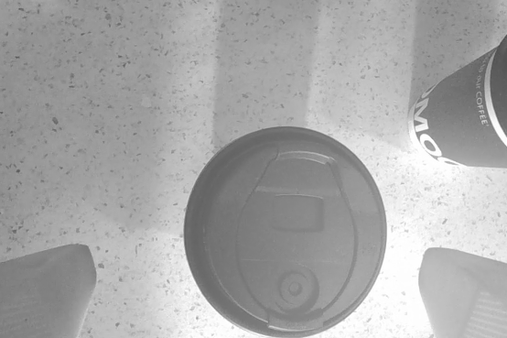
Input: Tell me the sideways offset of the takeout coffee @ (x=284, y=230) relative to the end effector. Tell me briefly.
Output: Best guess: 1.1 cm right.
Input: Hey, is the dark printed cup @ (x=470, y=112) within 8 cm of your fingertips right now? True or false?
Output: False
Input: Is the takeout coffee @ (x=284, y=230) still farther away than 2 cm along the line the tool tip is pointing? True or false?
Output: True
